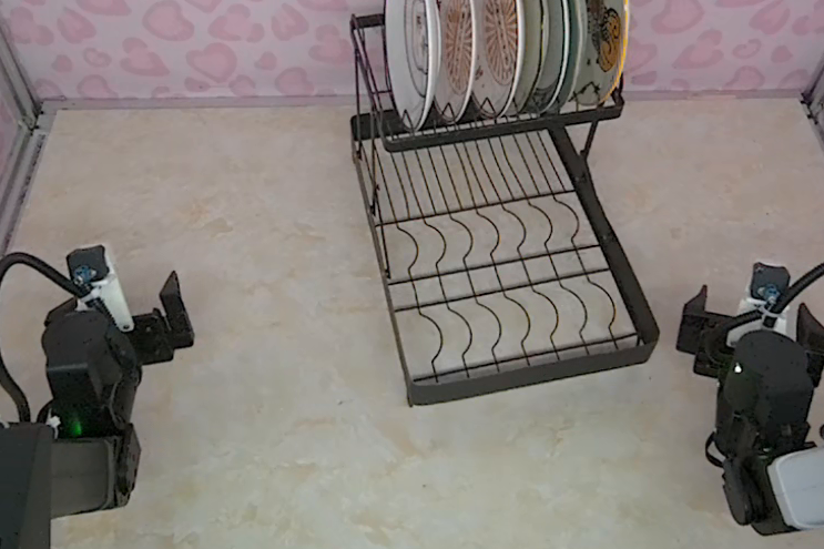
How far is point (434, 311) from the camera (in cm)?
99.7
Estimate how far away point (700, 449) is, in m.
0.901
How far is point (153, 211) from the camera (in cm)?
111.6
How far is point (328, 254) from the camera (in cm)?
106.8
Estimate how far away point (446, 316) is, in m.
0.987
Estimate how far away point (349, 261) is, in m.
1.053
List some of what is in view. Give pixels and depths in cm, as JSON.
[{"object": "white star cat plate", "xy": [607, 31], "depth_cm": 86.8}, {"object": "cream plum blossom plate", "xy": [528, 85], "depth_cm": 83.7}, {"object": "white plate dark green rim", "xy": [555, 78], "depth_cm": 84.0}, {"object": "white plate black cloud outline", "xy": [404, 46], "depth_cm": 94.7}, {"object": "mint green flower plate", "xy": [558, 80], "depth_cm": 84.1}, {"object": "black wire dish rack", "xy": [507, 261], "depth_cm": 103.0}]
